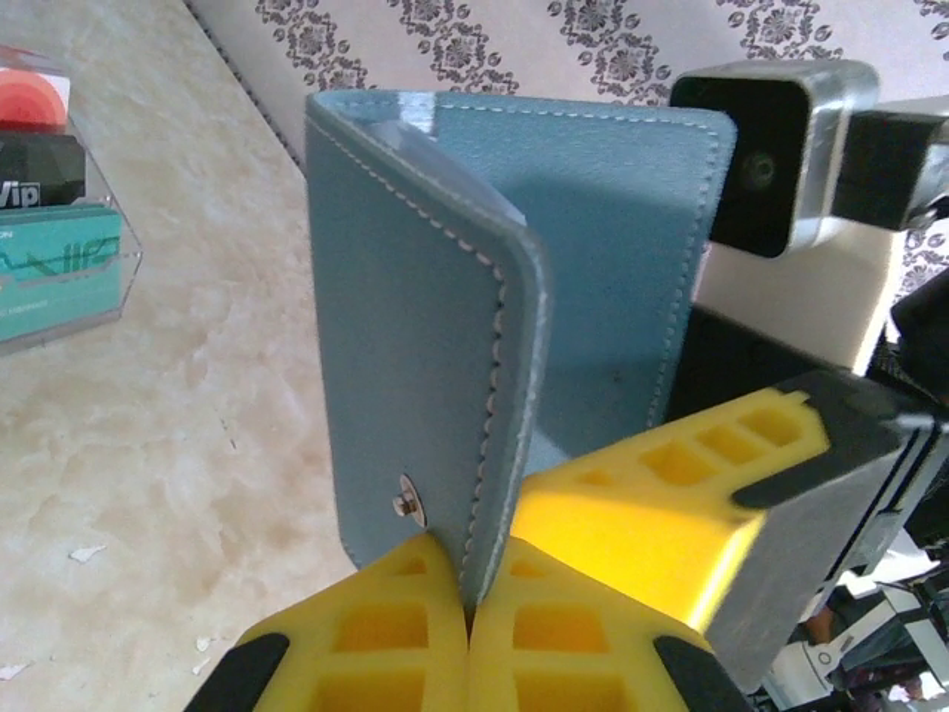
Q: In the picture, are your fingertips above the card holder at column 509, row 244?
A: No
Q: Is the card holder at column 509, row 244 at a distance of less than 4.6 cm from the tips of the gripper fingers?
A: No
